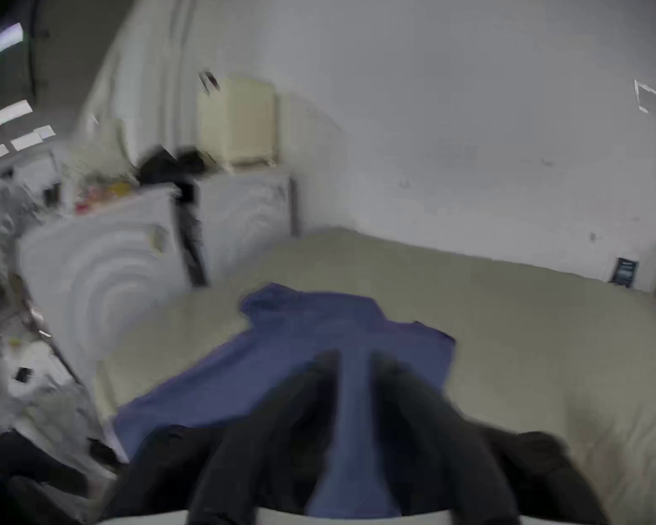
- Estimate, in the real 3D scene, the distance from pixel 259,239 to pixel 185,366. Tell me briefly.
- ~28.5 inches
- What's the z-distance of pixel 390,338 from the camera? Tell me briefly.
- 19.4 inches, roughly.
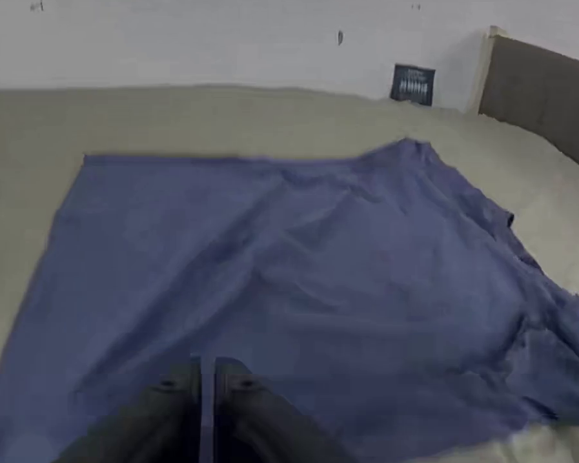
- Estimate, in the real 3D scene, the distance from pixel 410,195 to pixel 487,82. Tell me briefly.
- ~39.1 inches
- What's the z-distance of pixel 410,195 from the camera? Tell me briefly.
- 20.7 inches, roughly.
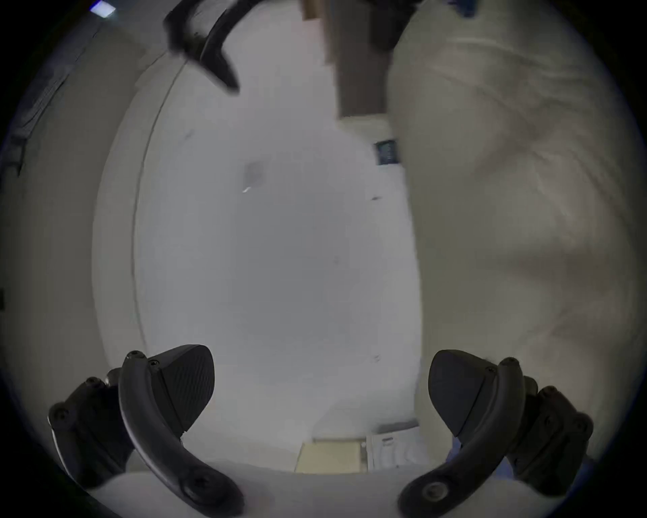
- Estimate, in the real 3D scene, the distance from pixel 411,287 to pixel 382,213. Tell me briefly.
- ~18.6 inches
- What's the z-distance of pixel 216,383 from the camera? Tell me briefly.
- 49.3 inches, roughly.
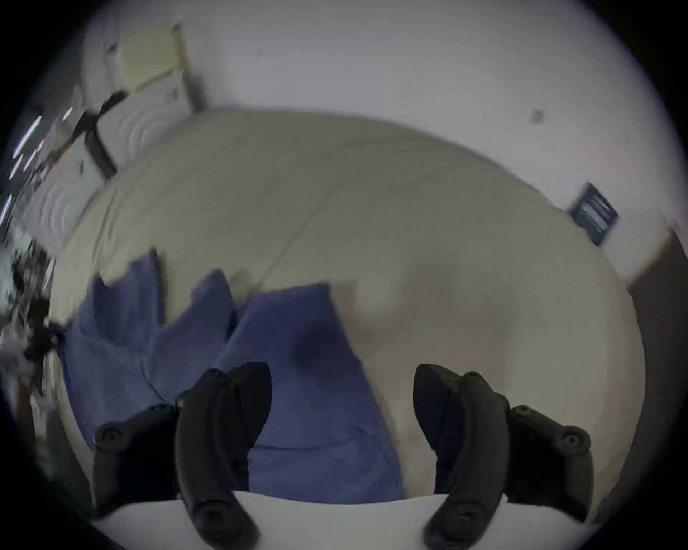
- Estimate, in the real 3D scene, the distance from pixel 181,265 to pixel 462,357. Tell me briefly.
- ~11.9 inches
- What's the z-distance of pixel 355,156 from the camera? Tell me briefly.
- 12.2 inches, roughly.
